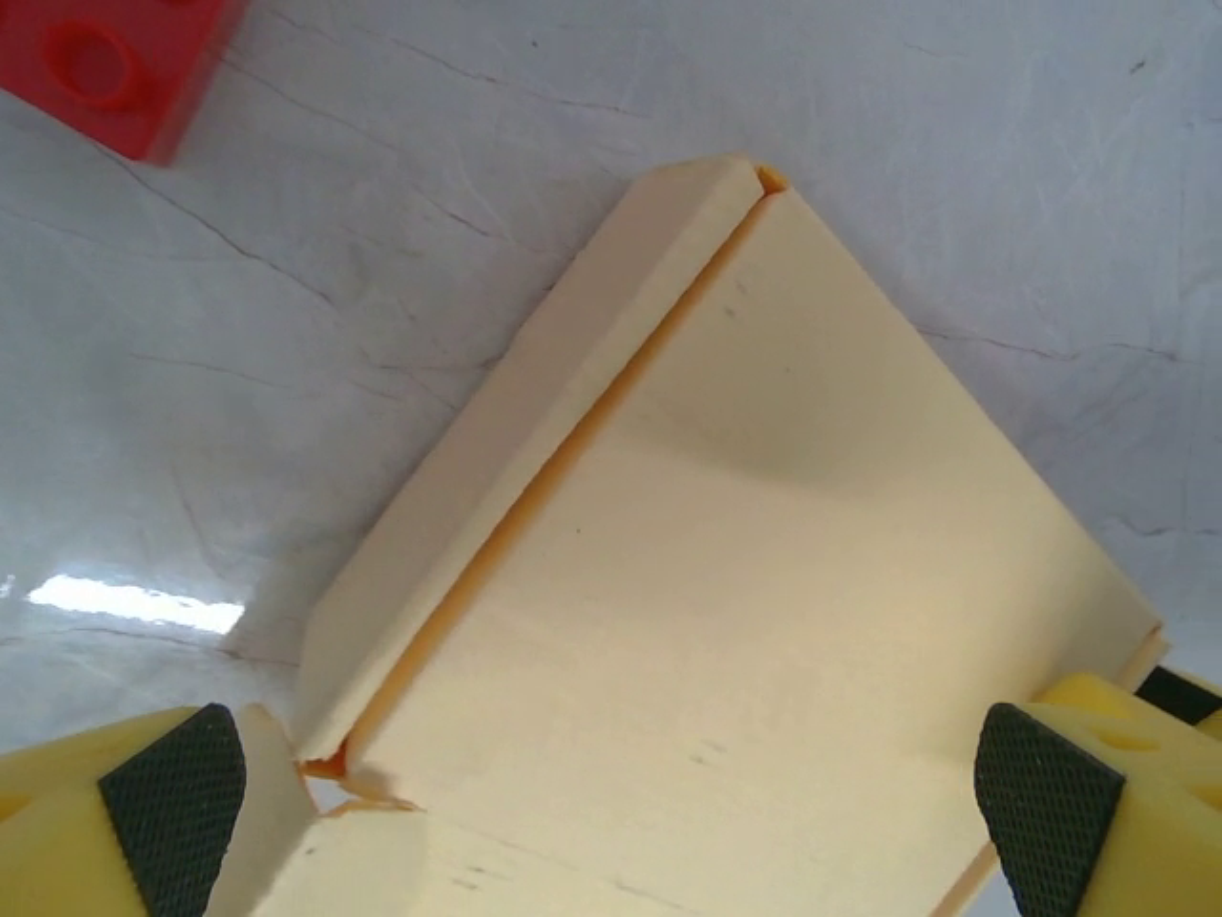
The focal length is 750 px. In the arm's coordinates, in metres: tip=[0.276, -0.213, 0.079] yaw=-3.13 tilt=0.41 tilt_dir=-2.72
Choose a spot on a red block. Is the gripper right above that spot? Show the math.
Red block: at (121, 67)
Going straight down, the gripper lands at: (565, 680)
Offset right in the picture ~ -0.046 m
Offset up in the picture ~ 0.081 m
Picture right, in the arm's axes = (cos(yaw), sin(yaw)) = (cos(-3.13), sin(-3.13)) = (-1.000, -0.012)
Picture up, in the arm's axes = (-sin(yaw), cos(yaw)) = (0.012, -1.000)
Move = offset right * picture right + offset up * picture up = -0.046 * (-1.000, -0.012) + 0.081 * (0.012, -1.000) = (0.047, -0.080) m
Goal = tip + move = (0.276, -0.213) + (0.047, -0.080) = (0.323, -0.293) m
Length of the move = sqrt(0.047**2 + (-0.080)**2) = 0.093 m
Lined up (within 0.02 m)? 0.093 >= 0.02, so no
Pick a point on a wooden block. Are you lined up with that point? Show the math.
Wooden block: at (707, 679)
Going straight down, the gripper lands at: (565, 680)
Offset right in the picture ~ 0.024 m
Offset up in the picture ~ -0.006 m
Picture right, in the arm's axes = (cos(yaw), sin(yaw)) = (cos(-3.13), sin(-3.13)) = (-1.000, -0.012)
Picture up, in the arm's axes = (-sin(yaw), cos(yaw)) = (0.012, -1.000)
Move = offset right * picture right + offset up * picture up = 0.024 * (-1.000, -0.012) + (-0.006) * (0.012, -1.000) = (-0.024, 0.006) m
Goal = tip + move = (0.276, -0.213) + (-0.024, 0.006) = (0.252, -0.207) m
Length of the move = sqrt((-0.024)**2 + 0.006**2) = 0.025 m
Lined up (within 0.02 m)? 0.025 >= 0.02, so no
